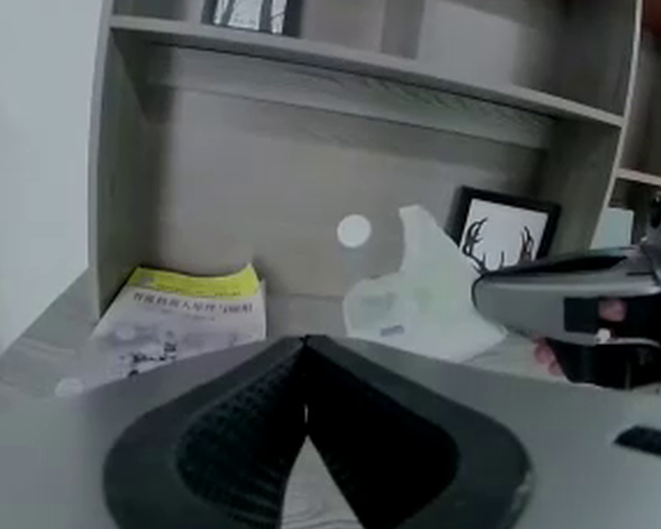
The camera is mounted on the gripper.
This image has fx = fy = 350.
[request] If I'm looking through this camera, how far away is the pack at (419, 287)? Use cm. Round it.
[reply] ~23 centimeters
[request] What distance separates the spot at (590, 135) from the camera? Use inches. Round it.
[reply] ~16 inches
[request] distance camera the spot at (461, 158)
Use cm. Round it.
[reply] ~48 centimeters
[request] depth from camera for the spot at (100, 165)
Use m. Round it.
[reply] ~0.29 meters
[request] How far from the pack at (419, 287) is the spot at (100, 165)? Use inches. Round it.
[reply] ~12 inches
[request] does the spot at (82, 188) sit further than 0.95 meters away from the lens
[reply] no
